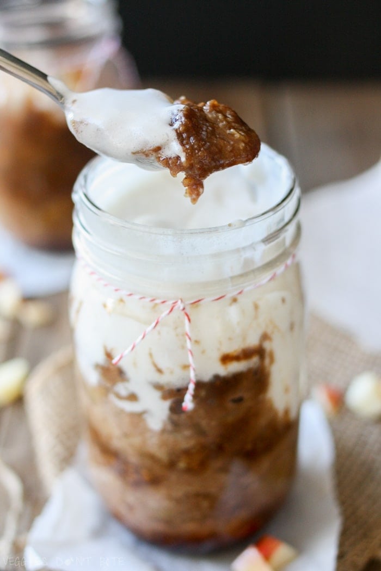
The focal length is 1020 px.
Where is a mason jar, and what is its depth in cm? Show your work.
Position in the image: (189, 347)
Opposite edges: (175, 179), (198, 547)
Apparent span = sqrt((198 - 175)**2 + (547 - 179)**2) = 369 px
Real span ~ 12.4 cm
Distance = focal length * real span / apparent span = 1020 * 12.4 / 369 = 34.3 cm
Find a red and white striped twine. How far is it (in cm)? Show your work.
Position in the image: (185, 314)
Opposite edges: (112, 360), (293, 261)
Apparent span = sqrt((293 - 112)**2 + (360 - 261)**2) = 206 px
Real span ~ 6.7 cm
Distance = focal length * real span / apparent span = 1020 * 6.7 / 206 = 33.2 cm
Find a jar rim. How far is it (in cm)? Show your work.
Position in the image: (179, 231)
Opposite edges: (74, 200), (297, 210)
Apparent span = sqrt((297 - 74)**2 + (210 - 200)**2) = 223 px
Real span ~ 7.1 cm
Distance = focal length * real span / apparent span = 1020 * 7.1 / 223 = 32.5 cm
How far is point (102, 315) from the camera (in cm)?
33.9
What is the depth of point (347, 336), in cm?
47.9
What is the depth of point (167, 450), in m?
0.343
